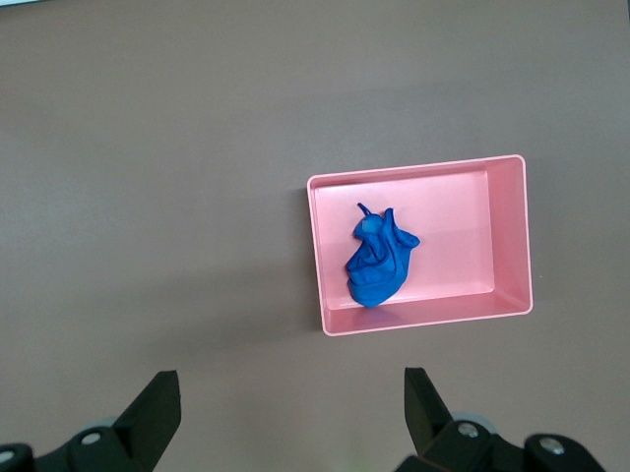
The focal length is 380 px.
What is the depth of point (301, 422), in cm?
68.8
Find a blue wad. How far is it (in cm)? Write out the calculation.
Position in the image: (377, 269)
Edge pixels: (372, 306), (392, 208)
Span in pixels = √((392 − 372)² + (306 − 208)²) = 100 px
Physical span ≈ 16.8 cm
Depth = focal length × physical span / span in pixels = 380 × 16.8 / 100 = 63.8 cm
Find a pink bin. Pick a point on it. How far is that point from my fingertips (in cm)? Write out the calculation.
Where the fingertips would meet: at (292, 376), depth ≈ 16.4 cm
Pink bin: at (465, 206), depth ≈ 65.4 cm
Forward = object depth − fingertip depth = 65.4 − 16.4 = 49.0 cm
Right of the fingertips ≈ 26.5 cm
Down from the fingertips ≈ -11.2 cm
Total distance = √(forward² + right² + down²) = √(49.0² + 26.5² + (-11.2)²) = 56.8 cm
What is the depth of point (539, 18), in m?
0.624
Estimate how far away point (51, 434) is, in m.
0.684
